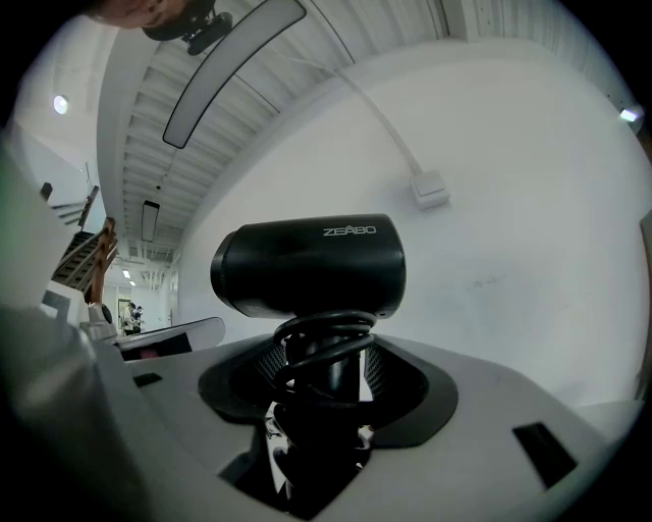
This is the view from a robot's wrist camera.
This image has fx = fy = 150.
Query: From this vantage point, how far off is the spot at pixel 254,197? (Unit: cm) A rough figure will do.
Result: 84 cm
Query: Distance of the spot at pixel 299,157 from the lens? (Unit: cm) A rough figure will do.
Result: 68 cm
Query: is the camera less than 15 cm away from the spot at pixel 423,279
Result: no
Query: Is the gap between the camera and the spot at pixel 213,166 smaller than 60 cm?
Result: no
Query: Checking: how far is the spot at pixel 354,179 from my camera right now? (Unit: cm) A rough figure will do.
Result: 49 cm
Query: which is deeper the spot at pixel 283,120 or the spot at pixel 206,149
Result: the spot at pixel 206,149
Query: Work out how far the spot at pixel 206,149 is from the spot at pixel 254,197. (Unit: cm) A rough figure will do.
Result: 107 cm
